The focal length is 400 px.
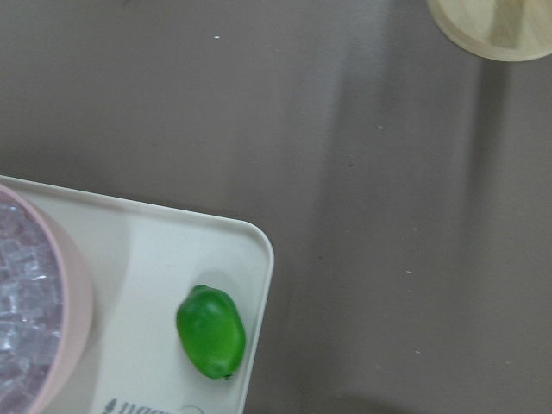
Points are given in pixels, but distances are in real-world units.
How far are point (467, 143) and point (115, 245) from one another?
326 mm

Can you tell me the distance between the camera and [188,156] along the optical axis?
1.215ft

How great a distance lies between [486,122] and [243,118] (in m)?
0.215

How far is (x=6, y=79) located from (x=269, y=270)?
13.06 inches

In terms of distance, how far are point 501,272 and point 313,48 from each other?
10.13 inches

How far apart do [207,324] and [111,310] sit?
0.107m

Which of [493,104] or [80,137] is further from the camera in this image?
[80,137]

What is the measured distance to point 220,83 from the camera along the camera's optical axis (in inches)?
14.95

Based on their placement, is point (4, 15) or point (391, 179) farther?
point (4, 15)

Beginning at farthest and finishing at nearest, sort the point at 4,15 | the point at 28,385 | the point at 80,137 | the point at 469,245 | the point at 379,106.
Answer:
the point at 4,15 > the point at 80,137 > the point at 379,106 > the point at 469,245 > the point at 28,385

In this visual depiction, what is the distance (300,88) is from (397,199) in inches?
5.31

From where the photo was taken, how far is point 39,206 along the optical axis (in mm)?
377

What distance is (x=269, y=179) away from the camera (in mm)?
359

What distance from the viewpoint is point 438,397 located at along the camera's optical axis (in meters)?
0.315

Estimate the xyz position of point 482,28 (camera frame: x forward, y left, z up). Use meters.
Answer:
(0.359, -0.186, 0.160)

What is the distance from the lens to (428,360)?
0.321m

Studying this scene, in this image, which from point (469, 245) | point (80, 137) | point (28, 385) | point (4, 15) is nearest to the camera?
point (28, 385)

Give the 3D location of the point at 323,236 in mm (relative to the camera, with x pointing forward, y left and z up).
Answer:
(346, -41, -27)

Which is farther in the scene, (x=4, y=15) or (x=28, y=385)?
(x=4, y=15)

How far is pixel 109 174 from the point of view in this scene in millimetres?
375

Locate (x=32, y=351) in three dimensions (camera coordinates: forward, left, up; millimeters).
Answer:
(292, 180, -107)

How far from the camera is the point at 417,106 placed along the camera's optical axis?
357mm

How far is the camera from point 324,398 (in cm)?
32.3
